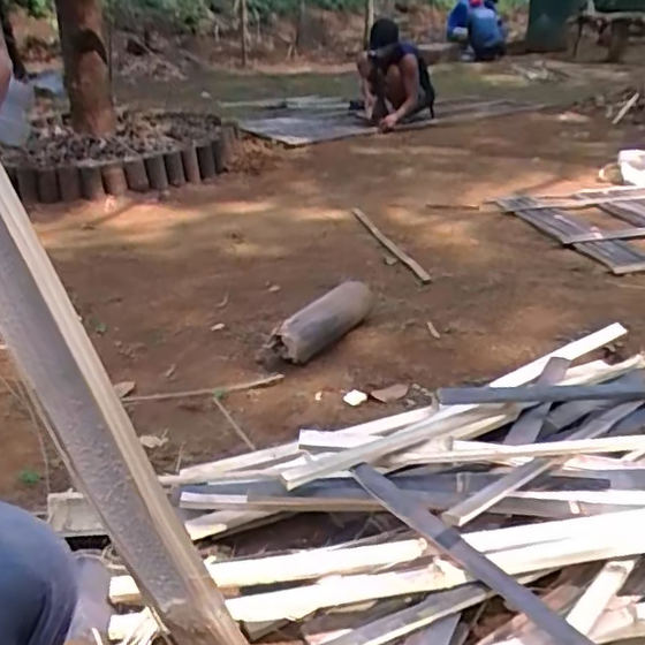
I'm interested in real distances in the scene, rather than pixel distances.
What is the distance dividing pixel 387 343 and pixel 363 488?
0.700 metres

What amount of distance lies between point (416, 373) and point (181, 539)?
120.0cm

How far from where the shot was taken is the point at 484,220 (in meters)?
2.463

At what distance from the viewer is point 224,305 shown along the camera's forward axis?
1826 mm

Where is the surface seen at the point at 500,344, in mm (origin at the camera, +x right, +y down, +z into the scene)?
(428, 54, 1563)

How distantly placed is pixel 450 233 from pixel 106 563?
5.865 ft

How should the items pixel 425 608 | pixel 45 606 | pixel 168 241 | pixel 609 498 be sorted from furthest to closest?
1. pixel 168 241
2. pixel 609 498
3. pixel 425 608
4. pixel 45 606

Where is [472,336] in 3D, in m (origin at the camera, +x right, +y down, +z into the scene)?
(0.367, 0.035, 1.590)

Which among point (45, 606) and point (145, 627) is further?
point (145, 627)

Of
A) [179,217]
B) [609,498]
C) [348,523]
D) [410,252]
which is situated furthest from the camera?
[179,217]

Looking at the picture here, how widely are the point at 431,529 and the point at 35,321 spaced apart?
2.160ft

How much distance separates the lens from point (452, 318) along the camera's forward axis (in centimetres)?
167.4

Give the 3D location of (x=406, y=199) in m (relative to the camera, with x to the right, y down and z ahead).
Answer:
(0.356, -0.523, 2.772)

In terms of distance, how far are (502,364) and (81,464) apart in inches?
49.99

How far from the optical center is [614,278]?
197.4cm

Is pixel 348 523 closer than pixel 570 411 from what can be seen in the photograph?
Yes

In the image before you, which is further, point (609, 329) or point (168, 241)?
point (168, 241)

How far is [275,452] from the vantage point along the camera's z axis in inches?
45.50

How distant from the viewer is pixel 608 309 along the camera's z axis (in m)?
1.715

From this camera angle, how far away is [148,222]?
2.690m

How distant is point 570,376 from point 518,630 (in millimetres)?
663

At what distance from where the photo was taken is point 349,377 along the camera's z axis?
1455 millimetres

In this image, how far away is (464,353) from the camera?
1538 millimetres
